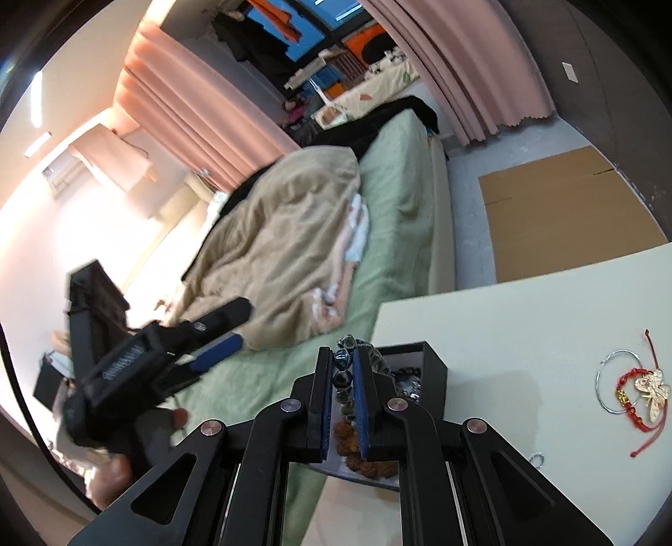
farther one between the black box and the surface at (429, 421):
The black box.
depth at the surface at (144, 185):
1679 millimetres.
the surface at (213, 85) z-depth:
1237 millimetres.
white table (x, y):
(525, 328)
